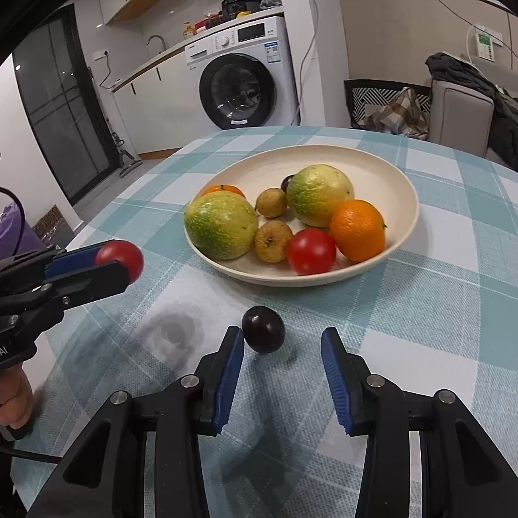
Query: Give me the width of the large yellow-green fruit at pixel (221,222), please. Roughly is fine.
Result: About 2 inches.
Query: Estimate how far from the lens the bowl is. Roughly is fine.
Result: About 8 inches.
